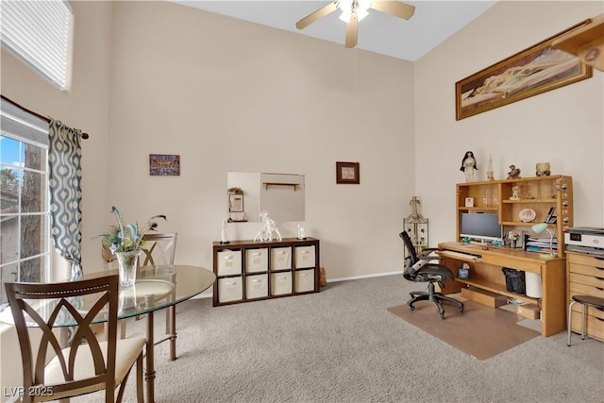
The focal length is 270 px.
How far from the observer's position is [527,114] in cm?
326

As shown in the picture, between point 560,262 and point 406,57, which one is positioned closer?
point 560,262

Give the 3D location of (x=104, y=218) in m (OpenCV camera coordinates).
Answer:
(-2.36, 0.20, 3.21)

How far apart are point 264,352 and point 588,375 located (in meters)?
2.38

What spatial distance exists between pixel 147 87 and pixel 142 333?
9.64ft

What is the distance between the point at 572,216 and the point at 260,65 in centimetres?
424

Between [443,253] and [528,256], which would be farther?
[443,253]

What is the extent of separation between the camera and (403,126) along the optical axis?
16.0 feet

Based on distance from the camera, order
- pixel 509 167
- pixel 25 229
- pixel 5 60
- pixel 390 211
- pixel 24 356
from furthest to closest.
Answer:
pixel 390 211
pixel 509 167
pixel 25 229
pixel 5 60
pixel 24 356

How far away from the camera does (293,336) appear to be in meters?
2.54

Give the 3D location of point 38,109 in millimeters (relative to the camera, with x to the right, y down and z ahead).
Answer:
(-1950, -677, 1992)

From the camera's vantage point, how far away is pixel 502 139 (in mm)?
3539

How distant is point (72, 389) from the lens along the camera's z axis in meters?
1.21

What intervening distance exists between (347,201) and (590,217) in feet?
9.09

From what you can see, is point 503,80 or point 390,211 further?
point 390,211

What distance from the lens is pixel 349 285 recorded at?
4105mm

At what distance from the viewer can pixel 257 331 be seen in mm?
2641

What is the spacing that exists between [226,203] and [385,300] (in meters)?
2.50

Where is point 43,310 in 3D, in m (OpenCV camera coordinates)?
(-1.39, 0.59, 1.46)

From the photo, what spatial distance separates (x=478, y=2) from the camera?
3576mm

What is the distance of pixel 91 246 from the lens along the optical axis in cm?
289

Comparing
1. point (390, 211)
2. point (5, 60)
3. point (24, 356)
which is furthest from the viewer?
point (390, 211)

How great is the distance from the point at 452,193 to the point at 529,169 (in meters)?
1.08
